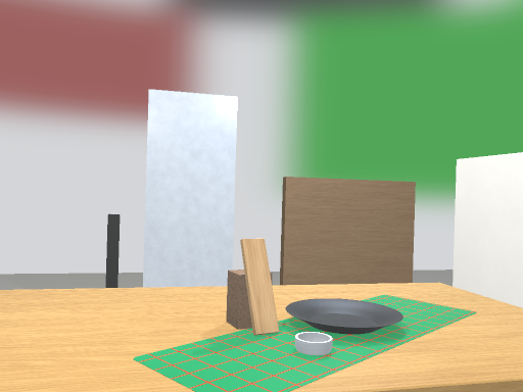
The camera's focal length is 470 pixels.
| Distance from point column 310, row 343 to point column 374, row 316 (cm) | 24.9cm |
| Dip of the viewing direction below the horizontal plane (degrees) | 0 deg |
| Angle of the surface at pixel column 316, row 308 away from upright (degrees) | 66 deg |
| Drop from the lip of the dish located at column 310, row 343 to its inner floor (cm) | 1.5cm |
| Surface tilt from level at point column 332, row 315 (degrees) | 2 deg |
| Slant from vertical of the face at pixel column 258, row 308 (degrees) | 23 deg |
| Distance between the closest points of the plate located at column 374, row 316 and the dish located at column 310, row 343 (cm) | 3.2cm |
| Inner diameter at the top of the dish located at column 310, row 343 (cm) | 4.9cm |
